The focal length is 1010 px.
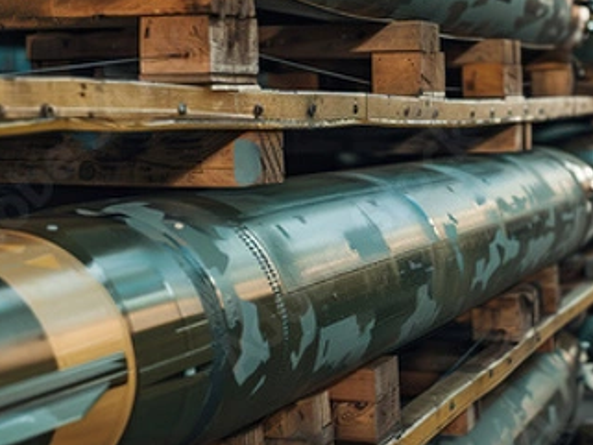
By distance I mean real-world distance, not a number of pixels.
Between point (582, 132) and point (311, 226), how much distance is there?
11.3ft

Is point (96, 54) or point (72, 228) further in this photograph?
point (96, 54)

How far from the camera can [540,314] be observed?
4067 mm

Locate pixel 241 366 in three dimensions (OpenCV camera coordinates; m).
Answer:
(-0.10, 0.27, 1.94)

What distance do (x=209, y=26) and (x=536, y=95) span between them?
271 cm

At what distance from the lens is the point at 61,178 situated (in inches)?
84.2

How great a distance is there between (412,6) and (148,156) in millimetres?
1029

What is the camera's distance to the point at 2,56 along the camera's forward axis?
14.3ft

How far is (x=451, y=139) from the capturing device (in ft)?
12.6

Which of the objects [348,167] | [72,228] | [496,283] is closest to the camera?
[72,228]

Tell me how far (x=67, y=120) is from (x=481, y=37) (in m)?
2.19

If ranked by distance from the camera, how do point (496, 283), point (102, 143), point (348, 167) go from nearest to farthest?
point (102, 143), point (496, 283), point (348, 167)

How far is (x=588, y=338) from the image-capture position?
499cm

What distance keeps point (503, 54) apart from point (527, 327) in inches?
39.6

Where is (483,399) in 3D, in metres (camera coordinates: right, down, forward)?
(0.65, 0.62, 3.53)

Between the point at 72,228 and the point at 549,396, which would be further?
the point at 549,396

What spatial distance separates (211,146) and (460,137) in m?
1.93

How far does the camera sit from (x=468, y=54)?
3.62m

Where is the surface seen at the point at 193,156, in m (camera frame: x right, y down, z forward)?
(-0.22, -0.14, 2.16)

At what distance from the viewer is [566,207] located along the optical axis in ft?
12.7

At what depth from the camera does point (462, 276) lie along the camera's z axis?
287cm

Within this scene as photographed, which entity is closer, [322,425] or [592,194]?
[322,425]

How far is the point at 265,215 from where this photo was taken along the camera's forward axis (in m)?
2.17
